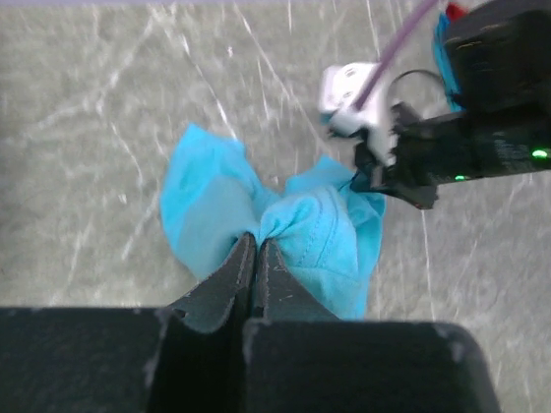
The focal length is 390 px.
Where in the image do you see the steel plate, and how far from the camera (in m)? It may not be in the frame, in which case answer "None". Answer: None
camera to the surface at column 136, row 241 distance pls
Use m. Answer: 0.404 m.
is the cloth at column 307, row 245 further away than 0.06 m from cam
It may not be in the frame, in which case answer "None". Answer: Yes.
